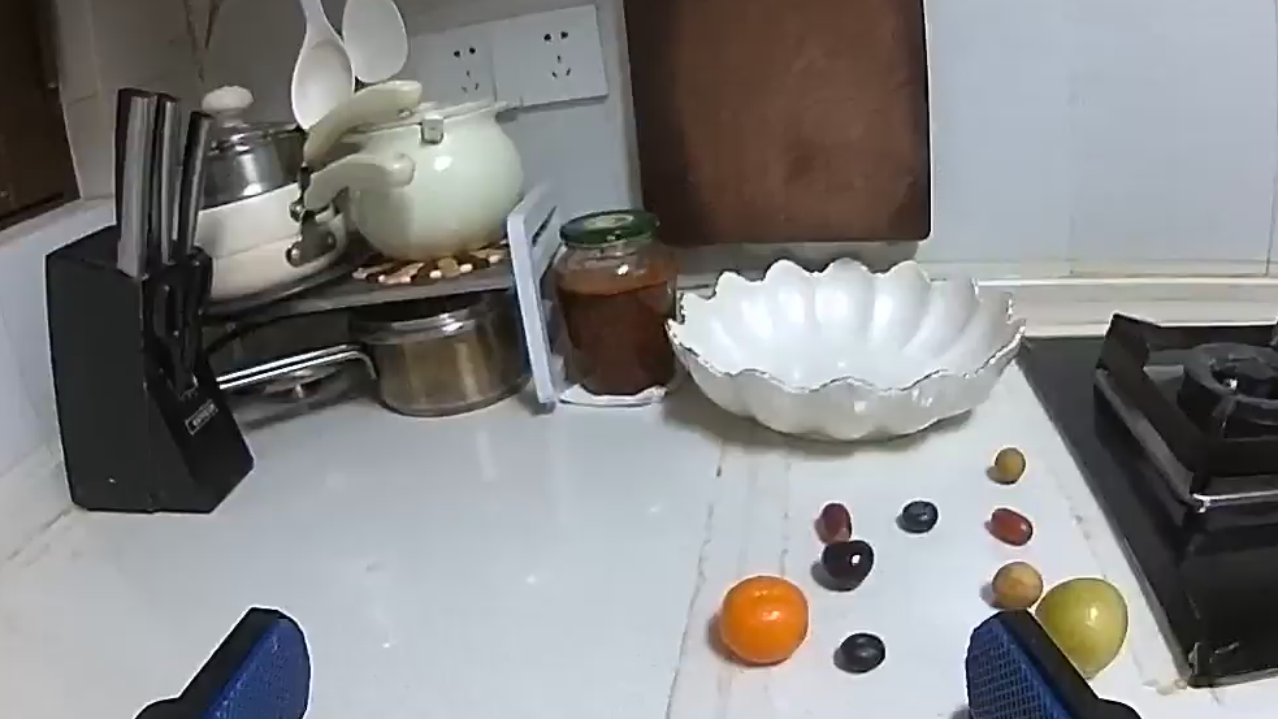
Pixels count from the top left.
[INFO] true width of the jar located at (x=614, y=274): 4 inches
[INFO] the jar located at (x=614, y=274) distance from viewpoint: 25 inches
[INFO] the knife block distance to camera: 21 inches
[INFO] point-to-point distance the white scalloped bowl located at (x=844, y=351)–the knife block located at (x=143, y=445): 24 inches
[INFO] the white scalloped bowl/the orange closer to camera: The orange
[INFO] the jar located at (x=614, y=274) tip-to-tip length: 6 inches
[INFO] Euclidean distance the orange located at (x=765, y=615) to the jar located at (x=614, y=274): 14 inches
